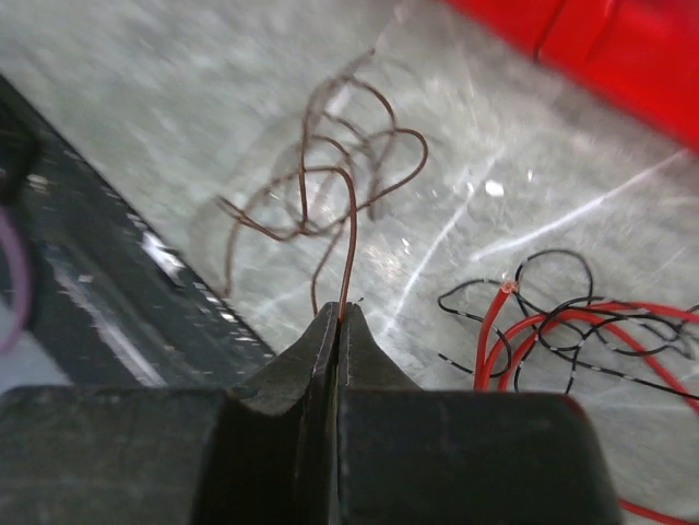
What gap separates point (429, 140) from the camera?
196 mm

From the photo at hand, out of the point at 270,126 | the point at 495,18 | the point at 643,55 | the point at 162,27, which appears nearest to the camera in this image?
the point at 643,55

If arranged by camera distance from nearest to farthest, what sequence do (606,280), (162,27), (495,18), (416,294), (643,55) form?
(643,55) < (495,18) < (606,280) < (416,294) < (162,27)

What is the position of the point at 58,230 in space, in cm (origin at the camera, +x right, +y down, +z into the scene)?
(-19.4, -1.9, 27.5)

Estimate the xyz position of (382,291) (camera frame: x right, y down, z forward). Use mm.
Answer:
(12, 15, 207)

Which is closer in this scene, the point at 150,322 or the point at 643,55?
the point at 643,55

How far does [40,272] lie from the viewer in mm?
279

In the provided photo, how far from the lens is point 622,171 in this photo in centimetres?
17.1

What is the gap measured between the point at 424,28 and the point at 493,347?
5.70 inches

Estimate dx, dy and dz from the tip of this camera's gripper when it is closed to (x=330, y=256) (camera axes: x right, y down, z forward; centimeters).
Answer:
(-0.8, -2.0, 6.6)

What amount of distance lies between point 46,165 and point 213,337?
0.17m

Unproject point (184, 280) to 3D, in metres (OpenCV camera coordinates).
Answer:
(-0.100, 0.012, 0.246)

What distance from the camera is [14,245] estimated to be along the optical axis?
28.5 centimetres

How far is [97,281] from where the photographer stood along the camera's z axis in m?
0.27

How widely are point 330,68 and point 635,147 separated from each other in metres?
0.14

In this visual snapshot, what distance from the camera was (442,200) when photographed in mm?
196

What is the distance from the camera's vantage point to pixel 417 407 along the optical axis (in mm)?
33

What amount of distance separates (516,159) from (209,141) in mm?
160

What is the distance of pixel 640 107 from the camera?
142mm

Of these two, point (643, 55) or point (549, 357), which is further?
point (549, 357)

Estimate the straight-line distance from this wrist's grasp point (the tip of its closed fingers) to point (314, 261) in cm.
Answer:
7.3

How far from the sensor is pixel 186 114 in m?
0.24

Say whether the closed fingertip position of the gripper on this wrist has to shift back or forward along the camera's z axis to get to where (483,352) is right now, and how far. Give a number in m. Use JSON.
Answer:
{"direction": "forward", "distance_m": 0.028}

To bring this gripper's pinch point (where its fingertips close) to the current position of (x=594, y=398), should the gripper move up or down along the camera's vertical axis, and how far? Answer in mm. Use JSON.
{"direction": "down", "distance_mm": 40}

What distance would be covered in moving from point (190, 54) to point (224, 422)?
0.25 meters

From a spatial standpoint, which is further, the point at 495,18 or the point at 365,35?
the point at 365,35

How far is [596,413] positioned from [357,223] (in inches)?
5.26
